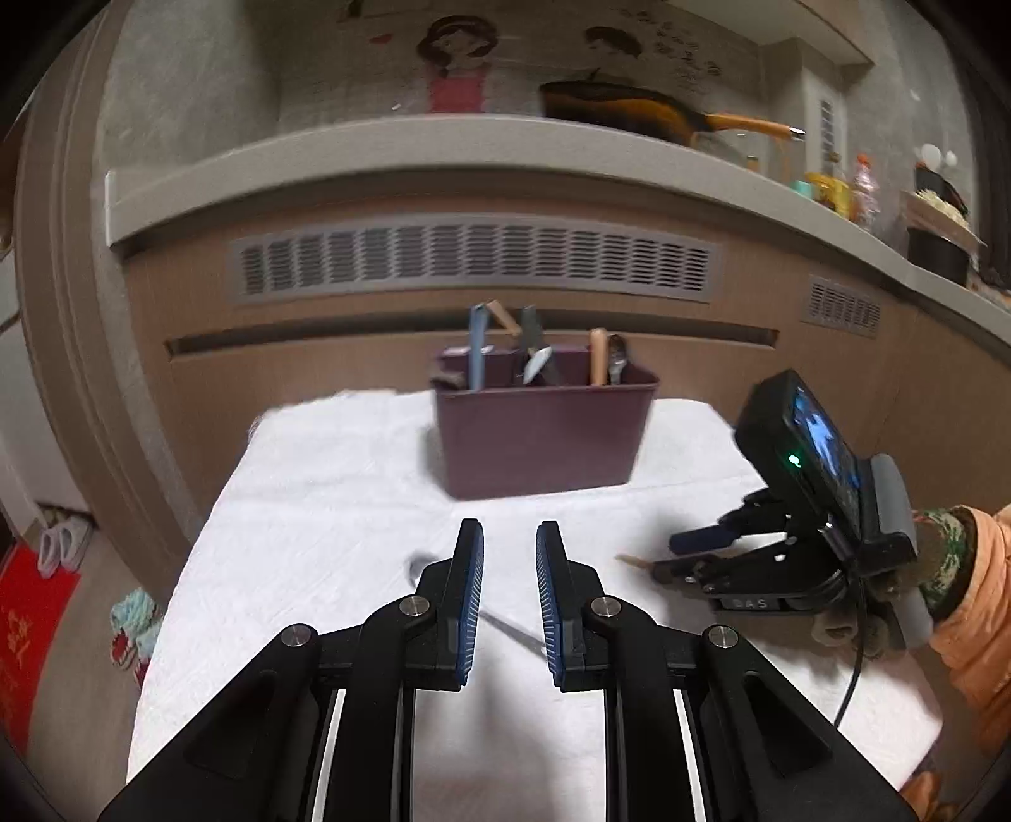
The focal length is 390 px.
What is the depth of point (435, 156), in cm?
30.3
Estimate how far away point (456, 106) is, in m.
0.692
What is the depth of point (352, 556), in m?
0.267
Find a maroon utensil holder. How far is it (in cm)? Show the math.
Pixel: (510, 441)
Edges: (438, 429), (648, 412)
Apparent size = sqrt((648 - 438)^2 + (429 - 412)^2) = 211 px
True size: about 17.4 cm
Distance from the camera = focal length * true size / apparent size = 390 * 17.4 / 211 = 32.2 cm
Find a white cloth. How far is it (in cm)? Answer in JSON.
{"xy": [314, 532], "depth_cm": 28.2}
